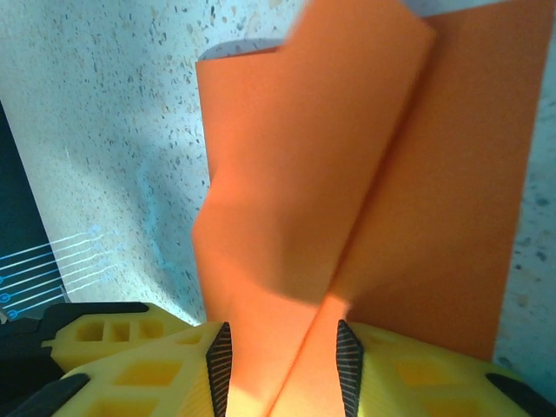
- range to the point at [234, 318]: 13 centimeters
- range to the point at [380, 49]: 6 centimeters
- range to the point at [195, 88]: 11 centimeters
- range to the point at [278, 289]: 11 centimeters
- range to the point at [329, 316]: 10 centimeters
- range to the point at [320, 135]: 8 centimeters
